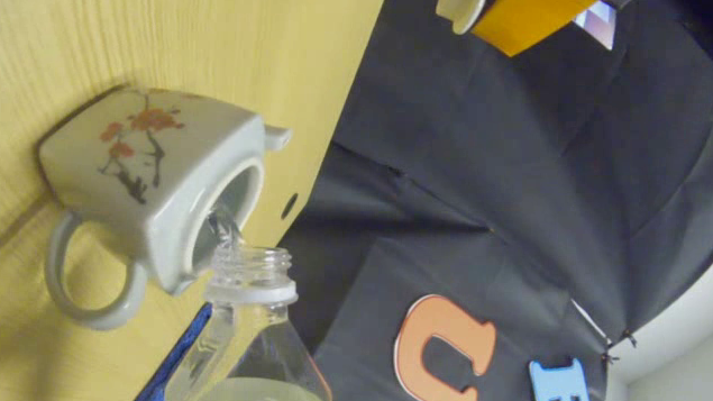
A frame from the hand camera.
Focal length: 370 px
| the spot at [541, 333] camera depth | 40.8 in |
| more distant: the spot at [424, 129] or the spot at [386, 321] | The spot at [424, 129] |
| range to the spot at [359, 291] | 30.4 in |
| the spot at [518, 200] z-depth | 40.0 in |
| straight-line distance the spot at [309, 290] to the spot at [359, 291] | 4.7 in |
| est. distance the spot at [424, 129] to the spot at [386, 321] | 22.7 in |
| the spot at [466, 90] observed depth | 36.5 in |
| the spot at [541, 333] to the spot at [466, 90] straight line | 34.2 in |
